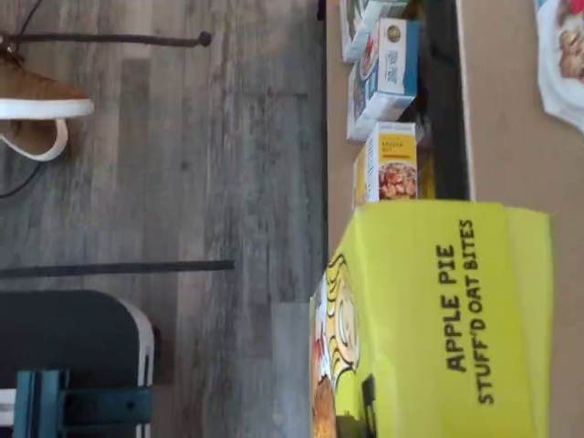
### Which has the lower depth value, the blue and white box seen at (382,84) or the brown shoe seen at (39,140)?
the blue and white box

